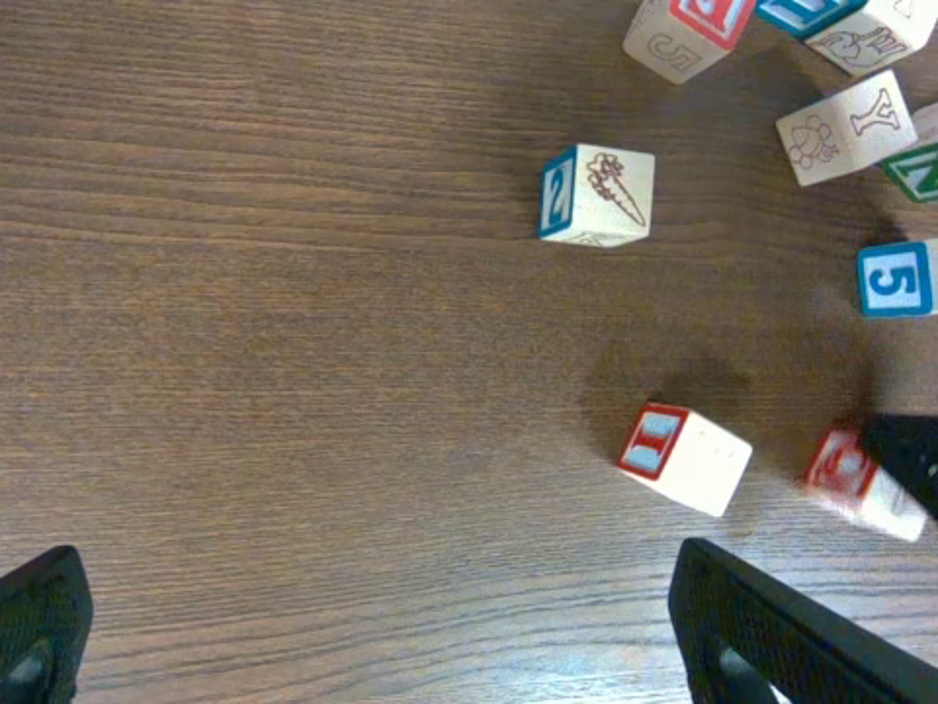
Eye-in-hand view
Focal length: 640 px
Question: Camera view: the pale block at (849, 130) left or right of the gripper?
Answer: My answer: right.

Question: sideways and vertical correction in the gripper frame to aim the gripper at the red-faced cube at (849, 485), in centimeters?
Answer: Move 18.8 centimeters right and 8.7 centimeters down.

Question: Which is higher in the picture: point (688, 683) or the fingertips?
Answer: The fingertips are higher in the picture.

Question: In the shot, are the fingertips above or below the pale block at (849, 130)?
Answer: The fingertips appear below the pale block at (849, 130) in the shot.

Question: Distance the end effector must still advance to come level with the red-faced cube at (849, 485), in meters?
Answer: 0.134 meters or so.

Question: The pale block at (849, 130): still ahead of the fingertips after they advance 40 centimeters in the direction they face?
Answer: no

